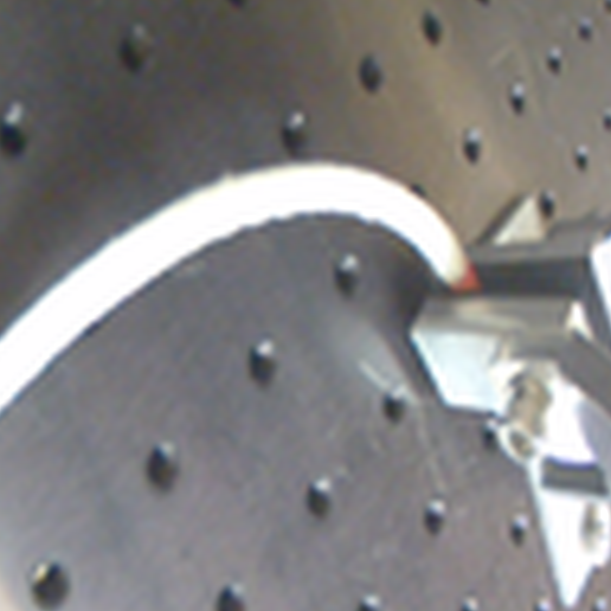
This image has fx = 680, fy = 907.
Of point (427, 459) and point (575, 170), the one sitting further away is point (575, 170).
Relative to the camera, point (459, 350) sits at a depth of 0.135m.
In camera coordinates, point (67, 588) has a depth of 0.103m.
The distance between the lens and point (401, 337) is 0.148m.
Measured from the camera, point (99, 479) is 0.107m away.
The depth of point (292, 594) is 0.129m.
